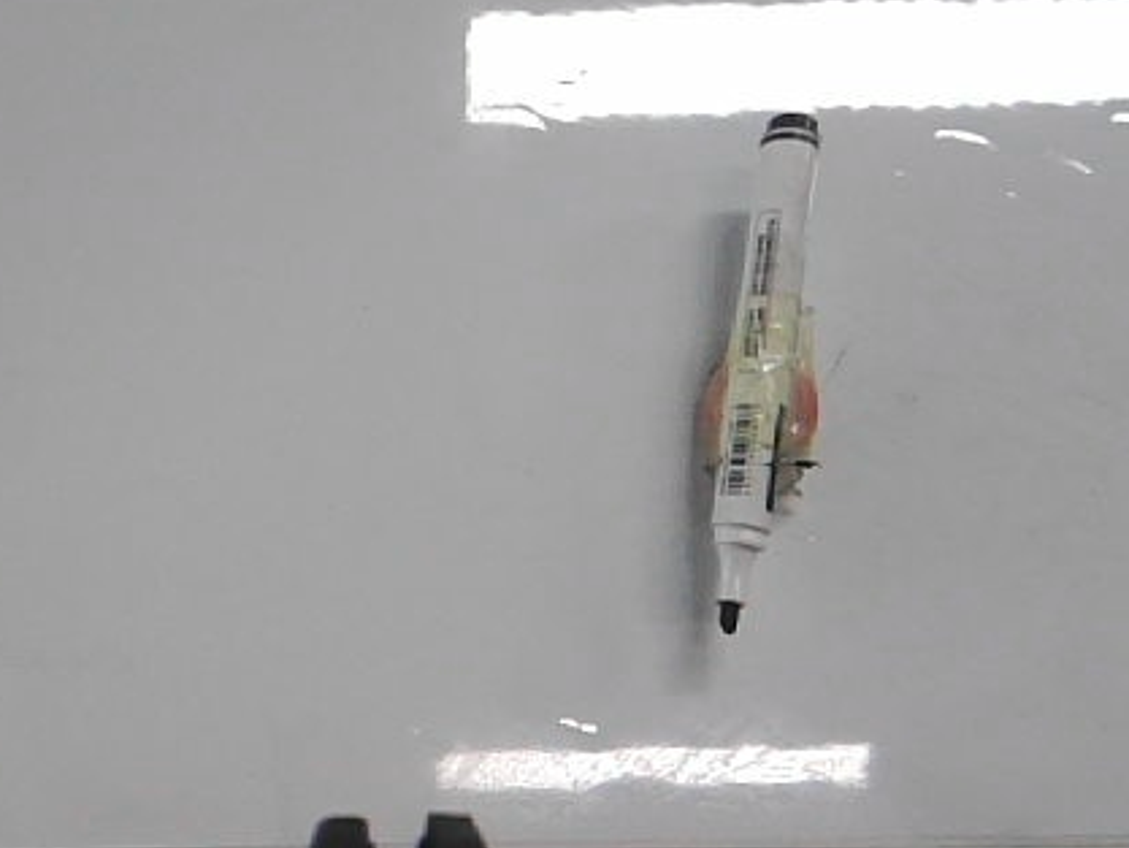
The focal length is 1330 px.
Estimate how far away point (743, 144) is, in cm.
37.9
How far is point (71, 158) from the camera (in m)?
0.369
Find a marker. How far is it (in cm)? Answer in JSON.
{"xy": [762, 369], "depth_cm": 33.6}
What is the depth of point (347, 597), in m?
0.341
